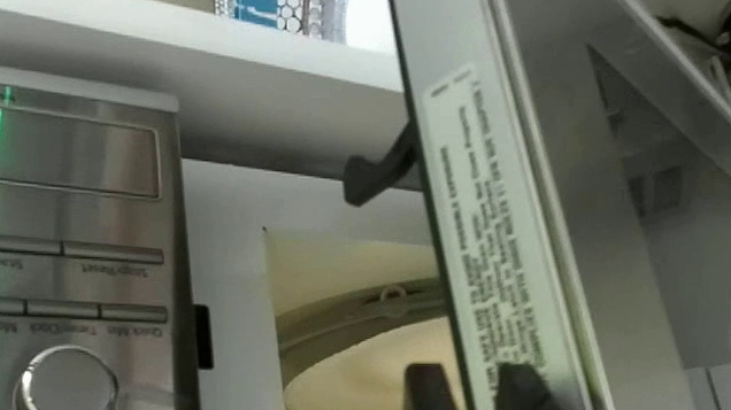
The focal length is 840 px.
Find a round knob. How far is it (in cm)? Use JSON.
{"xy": [68, 383], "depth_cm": 24.7}
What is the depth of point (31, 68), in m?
0.31
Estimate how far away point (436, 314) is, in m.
0.44
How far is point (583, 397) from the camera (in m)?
0.17
